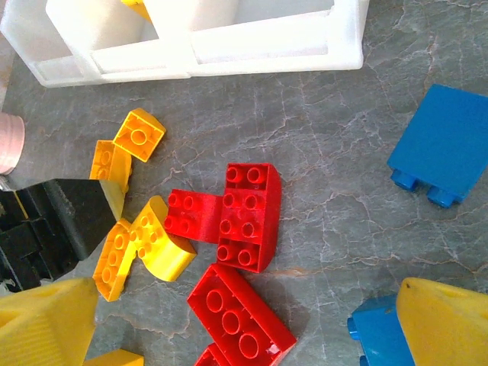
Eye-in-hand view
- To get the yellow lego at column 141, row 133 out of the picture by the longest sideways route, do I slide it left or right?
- right
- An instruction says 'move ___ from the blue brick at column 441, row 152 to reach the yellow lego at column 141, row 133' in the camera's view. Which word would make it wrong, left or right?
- right
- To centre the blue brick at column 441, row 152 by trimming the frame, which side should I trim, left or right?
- left
